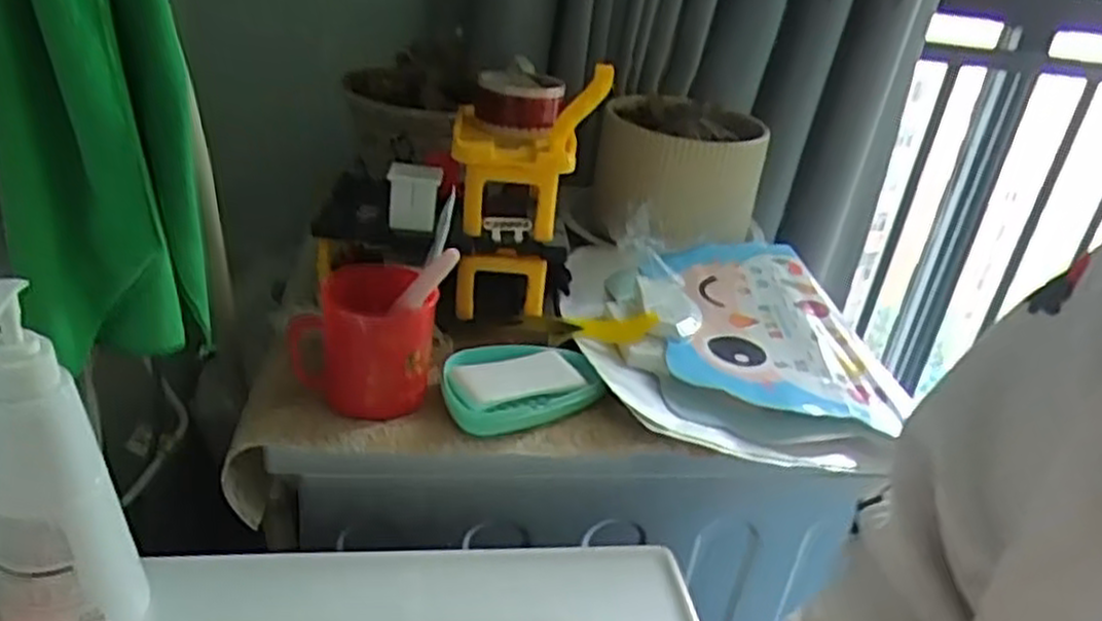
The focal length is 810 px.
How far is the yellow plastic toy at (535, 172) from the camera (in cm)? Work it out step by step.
Edge pixels: (605, 62), (527, 317)
Actual size ~ 24.9 cm
Size in the image = sqrt((605 - 527)**2 + (317 - 62)**2) = 267 px
Distance = focal length * actual size / size in the image = 810 * 24.9 / 267 = 75.5 cm
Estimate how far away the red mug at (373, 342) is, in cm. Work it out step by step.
Edge pixels: (365, 263), (366, 420)
Actual size ~ 12.2 cm
Size in the image = sqrt((366 - 365)**2 + (420 - 263)**2) = 157 px
Distance = focal length * actual size / size in the image = 810 * 12.2 / 157 = 62.9 cm
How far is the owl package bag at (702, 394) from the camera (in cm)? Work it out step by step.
Edge pixels: (582, 352), (904, 390)
Actual size ~ 30.8 cm
Size in the image = sqrt((904 - 582)**2 + (390 - 352)**2) = 324 px
Distance = focal length * actual size / size in the image = 810 * 30.8 / 324 = 77.0 cm
